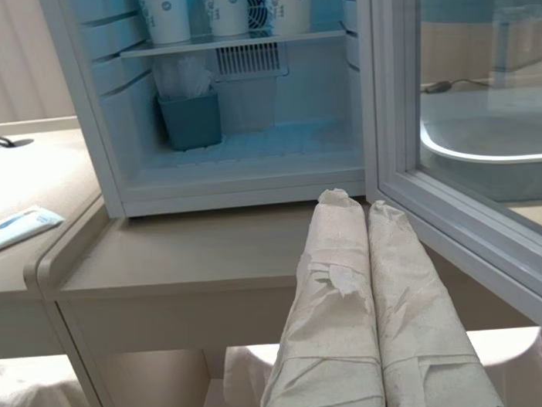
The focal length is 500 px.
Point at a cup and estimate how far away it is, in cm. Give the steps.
Pixel: (162, 11)
Endpoints: (141, 9), (187, 4)
Size in pixels = sqrt((187 - 141)**2 + (9 - 4)**2) = 46 px
True size ~ 6.0 cm
Distance = focal length * true size / size in pixels = 500 * 6.0 / 46 = 65.2 cm
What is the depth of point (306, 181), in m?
0.646
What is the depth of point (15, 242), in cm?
64.3
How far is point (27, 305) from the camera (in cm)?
57.1
